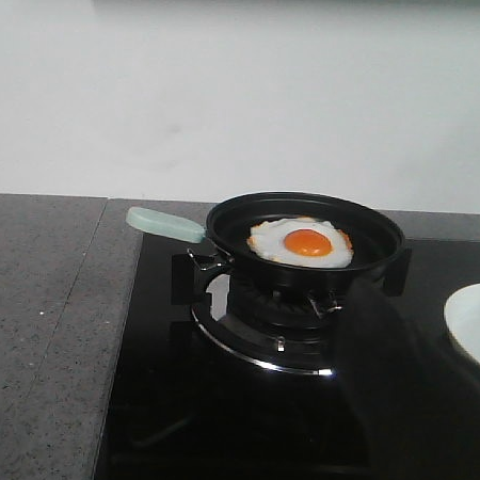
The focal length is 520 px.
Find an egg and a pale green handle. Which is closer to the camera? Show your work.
Egg: at (300, 241), depth ≈ 45.8 cm
Pale green handle: at (150, 221), depth ≈ 39.5 cm
Compare the depths: 39.5 < 45.8
Answer: pale green handle
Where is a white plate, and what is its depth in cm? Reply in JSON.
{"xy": [476, 312], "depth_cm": 48.0}
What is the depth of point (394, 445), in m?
0.083
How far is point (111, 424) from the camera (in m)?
0.359
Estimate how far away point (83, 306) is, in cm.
49.6
